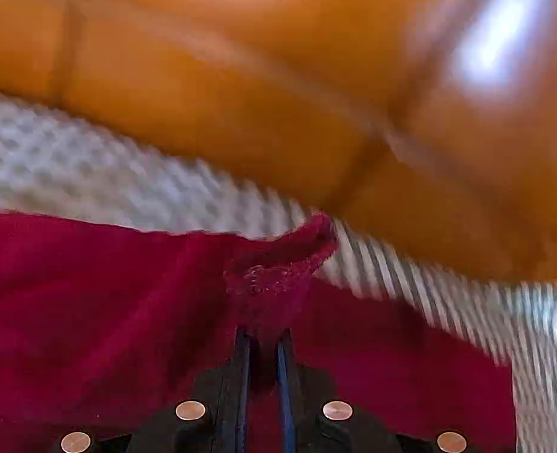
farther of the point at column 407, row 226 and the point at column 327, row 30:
the point at column 407, row 226
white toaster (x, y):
white toaster not found
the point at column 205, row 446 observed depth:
7 cm
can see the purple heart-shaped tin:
no
